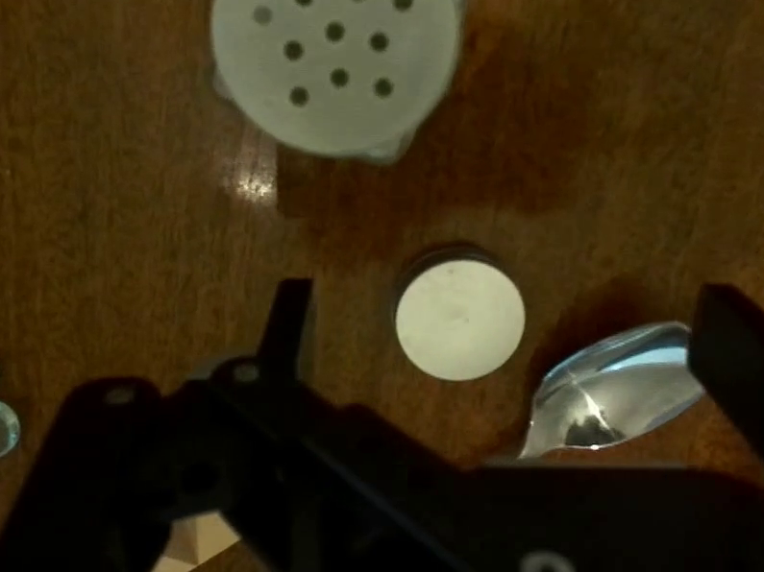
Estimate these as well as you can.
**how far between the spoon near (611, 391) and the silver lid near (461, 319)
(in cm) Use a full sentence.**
Measured point to point, the spoon near (611, 391) and the silver lid near (461, 319) are 5.3 cm apart.

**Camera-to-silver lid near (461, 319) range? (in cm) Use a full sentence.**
From where the picture was taken, the silver lid near (461, 319) is about 22.5 cm away.

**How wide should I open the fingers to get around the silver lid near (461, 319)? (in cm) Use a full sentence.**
The real-world width of the silver lid near (461, 319) is close to 4.2 cm.

